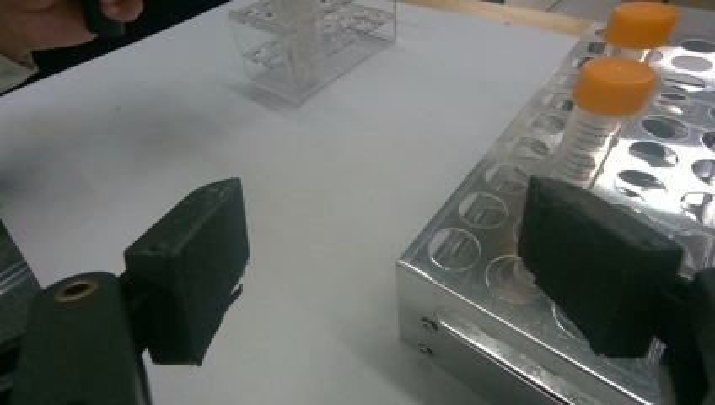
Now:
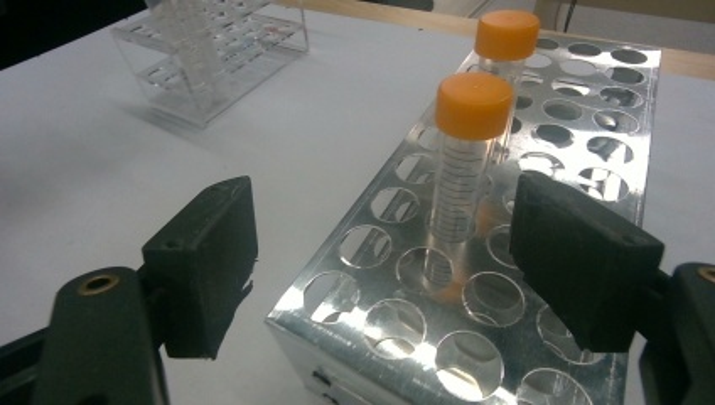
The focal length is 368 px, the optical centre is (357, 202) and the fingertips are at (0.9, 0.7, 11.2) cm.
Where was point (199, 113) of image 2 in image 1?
[296, 92]
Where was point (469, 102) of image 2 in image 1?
[612, 80]
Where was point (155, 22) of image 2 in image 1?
[264, 7]
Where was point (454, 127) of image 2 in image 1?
[592, 103]
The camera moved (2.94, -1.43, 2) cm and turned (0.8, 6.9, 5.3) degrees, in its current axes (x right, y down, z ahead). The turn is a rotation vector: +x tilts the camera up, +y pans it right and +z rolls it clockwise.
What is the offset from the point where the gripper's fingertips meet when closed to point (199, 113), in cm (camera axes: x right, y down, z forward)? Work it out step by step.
Same point in image 1: (296, 92)
Lens distortion: small
Without the rotation = (296, 92) rotated by (-0.8, -6.9, -5.3) degrees = (240, 103)
Shift in x = 240 - 199 = 41 px
Pixels from centre = 240 - 357 = -117 px
Depth = (focal length * move right - pixels from centre * move ahead) / shift = (368 * 2.94 - (-117) * 2) / 41 = (1081.92 - (-234)) / 41 = 1315.92 / 41 = 32.1 cm
Right of the camera = (x - centre x) * depth / focal length = (199 - 357) * 32.1 / 368 = -13.8 cm
Down from the camera = (y - centre y) * depth / focal length = (113 - 202) * 32.1 / 368 = -7.8 cm
From the fingertips = (right, down, depth) - fingertips = (-13.8, -7.8, 32.1) - (0.9, 0.7, 11.2) = (-14.7, -8.5, 20.9) cm
Between the fingers? no
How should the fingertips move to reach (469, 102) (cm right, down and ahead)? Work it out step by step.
Same point in image 1: (612, 80)
Lens distortion: small
Without the rotation = (612, 80) rotated by (-0.8, -6.9, -5.3) degrees = (539, 74)
Shift in x = 539 - 469 = 70 px
Pixels from centre = 539 - 357 = 182 px
Depth = (focal length * move right - pixels from centre * move ahead) / shift = (368 * 2.94 - 182 * 2) / 70 = (1081.92 - 364) / 70 = 717.92 / 70 = 10.3 cm
Right of the camera = (x - centre x) * depth / focal length = (469 - 357) * 10.3 / 368 = 3.1 cm
Down from the camera = (y - centre y) * depth / focal length = (102 - 202) * 10.3 / 368 = -2.8 cm
From the fingertips = (right, down, depth) - fingertips = (3.1, -2.8, 10.3) - (0.9, 0.7, 11.2) = (2.2, -3.5, -0.9) cm
Between the fingers? no
